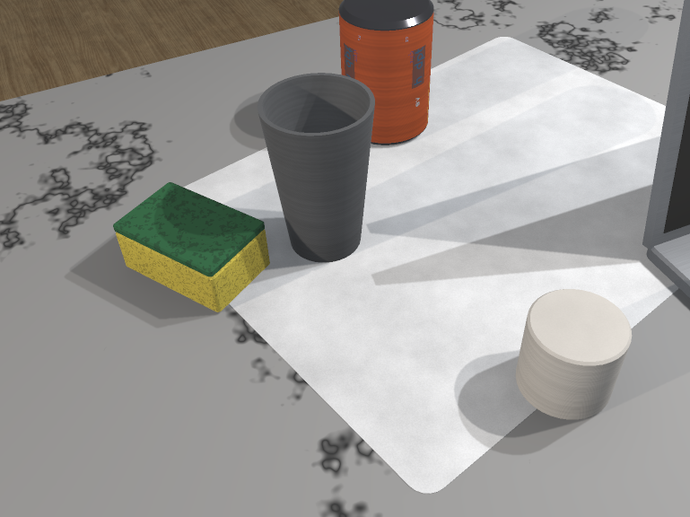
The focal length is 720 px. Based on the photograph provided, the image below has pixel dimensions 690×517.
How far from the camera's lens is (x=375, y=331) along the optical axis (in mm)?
463

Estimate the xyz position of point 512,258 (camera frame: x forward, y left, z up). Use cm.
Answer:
(50.7, -11.8, 0.0)

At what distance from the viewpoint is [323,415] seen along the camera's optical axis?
0.419m

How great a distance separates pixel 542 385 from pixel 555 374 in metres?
0.015

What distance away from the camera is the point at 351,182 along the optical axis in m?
0.462

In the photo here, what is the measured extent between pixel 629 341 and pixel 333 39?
0.488 meters

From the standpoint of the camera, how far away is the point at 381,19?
53.9 cm

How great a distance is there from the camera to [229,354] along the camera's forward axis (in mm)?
454

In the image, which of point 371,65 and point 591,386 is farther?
point 371,65

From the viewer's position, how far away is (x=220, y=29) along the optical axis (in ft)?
9.154

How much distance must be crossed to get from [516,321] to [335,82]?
0.196m

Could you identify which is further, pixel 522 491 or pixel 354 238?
pixel 354 238

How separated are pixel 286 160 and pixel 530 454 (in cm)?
22.3

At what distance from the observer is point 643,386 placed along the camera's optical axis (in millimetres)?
425

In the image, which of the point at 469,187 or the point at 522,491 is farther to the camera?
the point at 469,187

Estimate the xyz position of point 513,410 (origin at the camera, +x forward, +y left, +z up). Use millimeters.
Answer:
(416, -97, -88)

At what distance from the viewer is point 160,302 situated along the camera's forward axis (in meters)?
0.488
